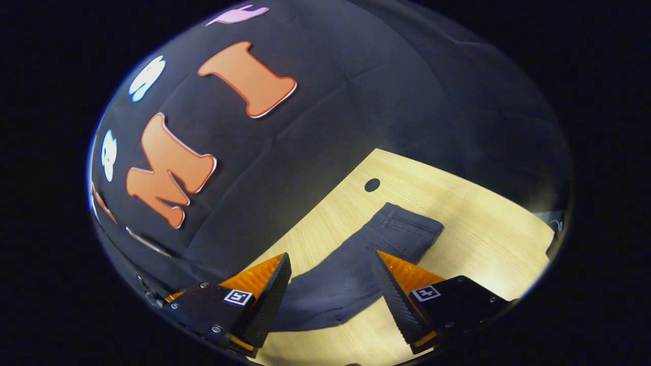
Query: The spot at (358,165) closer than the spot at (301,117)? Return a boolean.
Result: false
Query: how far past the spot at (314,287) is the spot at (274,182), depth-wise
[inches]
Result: approx. 6.7 inches
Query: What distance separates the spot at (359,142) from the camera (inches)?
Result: approx. 23.6 inches
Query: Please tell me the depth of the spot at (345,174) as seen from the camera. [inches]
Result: approx. 25.3 inches
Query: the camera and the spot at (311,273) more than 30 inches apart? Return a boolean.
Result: false
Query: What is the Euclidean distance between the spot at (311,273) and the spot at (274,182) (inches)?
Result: approx. 13.6 inches
